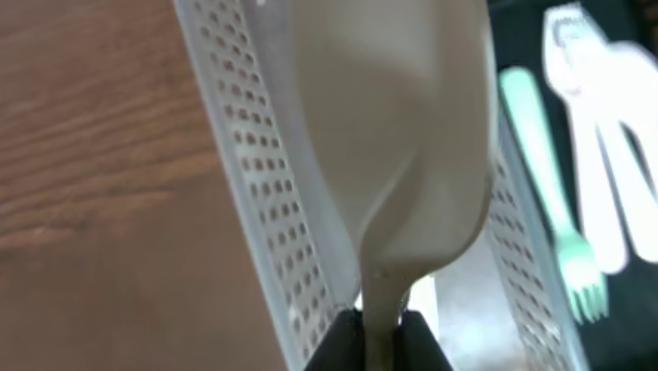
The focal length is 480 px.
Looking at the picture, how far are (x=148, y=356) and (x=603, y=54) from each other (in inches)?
13.30

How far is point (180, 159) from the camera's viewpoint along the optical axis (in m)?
0.32

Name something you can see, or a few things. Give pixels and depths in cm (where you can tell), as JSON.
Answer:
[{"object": "white basket", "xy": [245, 165], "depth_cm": 22.9}, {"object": "spoon", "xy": [393, 91]}]

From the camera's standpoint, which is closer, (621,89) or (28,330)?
(621,89)

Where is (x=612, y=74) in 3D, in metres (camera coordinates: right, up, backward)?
(0.164, 0.064, -0.260)

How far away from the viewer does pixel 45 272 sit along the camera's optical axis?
1.102 feet

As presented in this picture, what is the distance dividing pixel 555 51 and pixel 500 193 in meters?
0.10

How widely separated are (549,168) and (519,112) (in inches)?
1.48

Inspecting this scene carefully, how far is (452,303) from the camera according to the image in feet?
0.96

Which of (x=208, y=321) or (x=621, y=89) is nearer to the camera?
(x=621, y=89)

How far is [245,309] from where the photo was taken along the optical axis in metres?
0.32

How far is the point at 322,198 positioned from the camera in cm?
30.6

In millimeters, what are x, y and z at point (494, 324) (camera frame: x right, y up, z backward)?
(102, -85, -290)

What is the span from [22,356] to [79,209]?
0.10 m

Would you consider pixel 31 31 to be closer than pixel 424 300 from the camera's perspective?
No

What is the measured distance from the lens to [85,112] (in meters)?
0.33

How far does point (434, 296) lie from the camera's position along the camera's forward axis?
0.30 metres

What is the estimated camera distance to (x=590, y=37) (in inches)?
10.37
